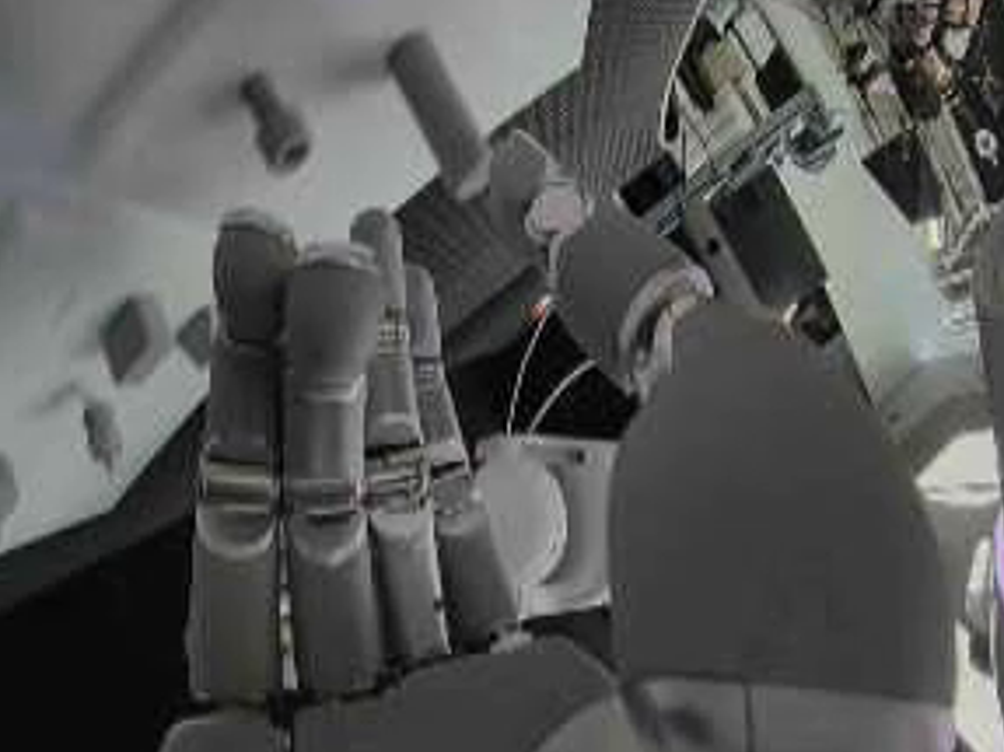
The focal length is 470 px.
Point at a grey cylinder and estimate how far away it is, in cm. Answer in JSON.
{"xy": [460, 148], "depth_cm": 12.9}
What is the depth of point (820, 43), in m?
2.434
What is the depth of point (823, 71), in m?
2.470
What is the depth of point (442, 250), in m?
0.352
